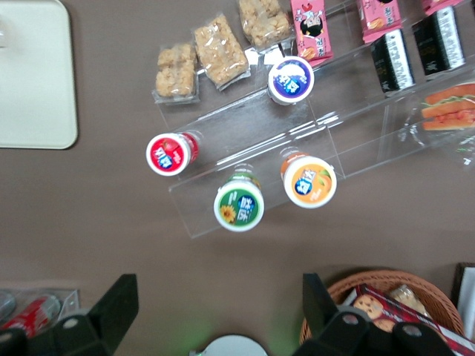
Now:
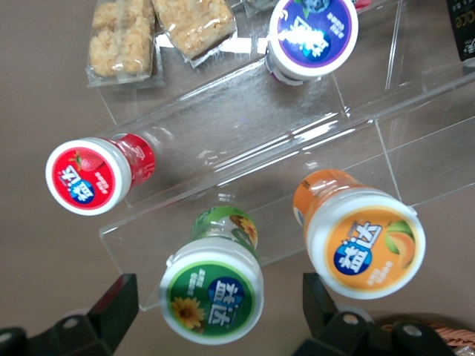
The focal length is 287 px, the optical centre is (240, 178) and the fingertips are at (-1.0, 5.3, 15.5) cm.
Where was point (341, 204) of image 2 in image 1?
[298, 162]
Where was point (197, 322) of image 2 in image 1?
[232, 219]
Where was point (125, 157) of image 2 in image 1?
[188, 144]
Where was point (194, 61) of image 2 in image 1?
[221, 87]
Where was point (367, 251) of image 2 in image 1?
[310, 183]
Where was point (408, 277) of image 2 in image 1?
[329, 197]
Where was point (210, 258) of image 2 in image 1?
[239, 186]
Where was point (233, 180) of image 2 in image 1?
[247, 159]
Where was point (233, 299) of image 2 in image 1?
[249, 206]
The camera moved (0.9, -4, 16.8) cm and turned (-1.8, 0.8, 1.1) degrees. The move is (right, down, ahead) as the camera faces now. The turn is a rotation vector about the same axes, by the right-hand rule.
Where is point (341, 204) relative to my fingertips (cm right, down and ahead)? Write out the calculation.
Match in image 1: (298, 162)
Lens distortion: small
Without the rotation = (298, 162) rotated by (1.8, -0.8, -1.1) degrees = (294, 152)
Disparity in y = 152 − 204 = -52 px
Pixels from centre = 152 − 178 = -26 px
Depth = (focal length × move down − pixels from centre × move ahead) ÷ disparity = (287 × (-4) − (-26) × 16.8) ÷ (-52) = (-1148 − (-436.8)) ÷ (-52) = -711.2 ÷ (-52) = 13.7 cm
Right of the camera = (x − centre x) × depth ÷ focal length = (341 − 240) × 13.7 ÷ 287 = 4.8 cm
Down from the camera = (y − centre y) × depth ÷ focal length = (204 − 178) × 13.7 ÷ 287 = 1.2 cm
From the fingertips = (right, down, depth) − fingertips = (4.8, 1.2, 13.7) − (-1.0, 5.3, 15.5) = (5.8, -4.1, -1.8) cm
Between the fingers? no
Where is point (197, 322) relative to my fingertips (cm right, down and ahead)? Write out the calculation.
Match in image 1: (232, 219)
Lens distortion: small
Without the rotation = (232, 219) rotated by (1.8, -0.8, -1.1) degrees = (229, 210)
Disparity in y = 210 − 322 = -112 px
Pixels from centre = 210 − 178 = 32 px
Depth = (focal length × move down − pixels from centre × move ahead) ÷ disparity = (287 × (-4) − 32 × 16.8) ÷ (-112) = (-1148 − 537.6) ÷ (-112) = -1685.6 ÷ (-112) = 15.0 cm
Right of the camera = (x − centre x) × depth ÷ focal length = (197 − 240) × 15.0 ÷ 287 = -2.2 cm
Down from the camera = (y − centre y) × depth ÷ focal length = (322 − 178) × 15.0 ÷ 287 = 7.5 cm
From the fingertips = (right, down, depth) − fingertips = (-2.2, 7.5, 15.0) − (-1.0, 5.3, 15.5) = (-1.2, 2.2, -0.5) cm
Between the fingers? no
